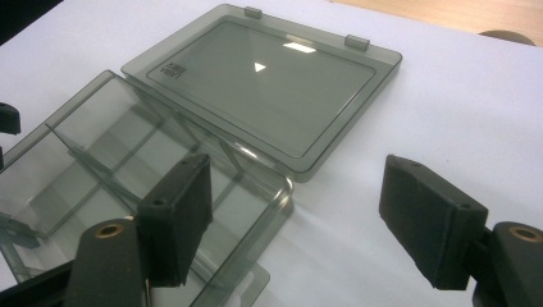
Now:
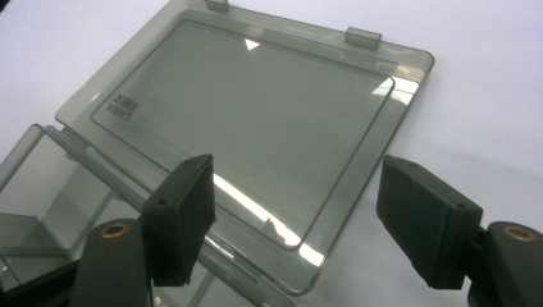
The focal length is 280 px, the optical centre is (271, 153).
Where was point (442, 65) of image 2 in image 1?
[407, 63]
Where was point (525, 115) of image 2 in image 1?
[456, 95]
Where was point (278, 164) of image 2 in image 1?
[287, 117]
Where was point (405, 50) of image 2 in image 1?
[384, 53]
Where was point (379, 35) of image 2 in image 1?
[368, 40]
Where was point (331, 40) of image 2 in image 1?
[334, 42]
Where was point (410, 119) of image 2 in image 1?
[383, 95]
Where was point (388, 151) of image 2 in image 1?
[366, 112]
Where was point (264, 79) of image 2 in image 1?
[282, 64]
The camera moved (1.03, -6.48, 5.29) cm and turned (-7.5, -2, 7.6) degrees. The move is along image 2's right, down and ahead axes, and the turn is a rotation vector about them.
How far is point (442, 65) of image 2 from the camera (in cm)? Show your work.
Same point in image 1: (407, 63)
Lens distortion: small
Corrected for the turn = (407, 63) rotated by (7.5, 2, -7.6) degrees = (411, -1)
Shift in y = -1 - 65 = -66 px
Pixels from centre = -1 - 153 = -154 px
Depth = (focal length * move down - pixels from centre * move ahead) / shift = (280 * (-6.48) - (-154) * 5.29) / (-66) = (-1814.4 - (-814.66)) / (-66) = -999.74 / (-66) = 15.1 cm
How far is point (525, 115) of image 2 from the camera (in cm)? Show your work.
Same point in image 1: (456, 95)
Lens distortion: small
Corrected for the turn = (456, 95) rotated by (7.5, 2, -7.6) degrees = (466, 27)
Shift in y = 27 - 115 = -88 px
Pixels from centre = 27 - 153 = -126 px
Depth = (focal length * move down - pixels from centre * move ahead) / shift = (280 * (-6.48) - (-126) * 5.29) / (-88) = (-1814.4 - (-666.54)) / (-88) = -1147.86 / (-88) = 13.0 cm
